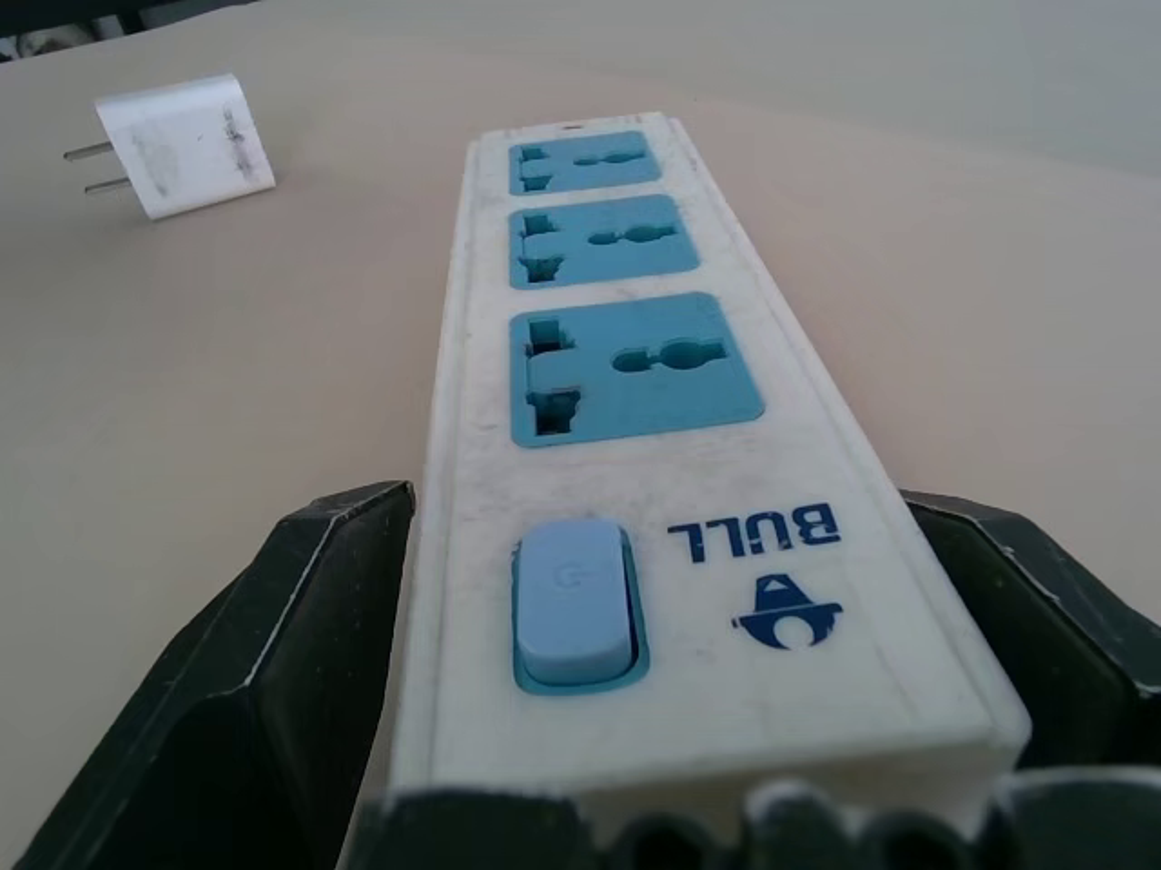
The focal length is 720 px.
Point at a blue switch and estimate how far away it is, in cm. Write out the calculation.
Location: (575, 600)
Edges: (575, 521), (581, 691)
Span in the image = sqrt((581 - 575)^2 + (691 - 521)^2) = 170 px
Actual span ≈ 1.7 cm
Distance = focal length * actual span / span in the image = 720 * 1.7 / 170 = 7.2 cm
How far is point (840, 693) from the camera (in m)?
0.064
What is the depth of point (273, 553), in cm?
7.3
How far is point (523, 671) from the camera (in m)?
0.068
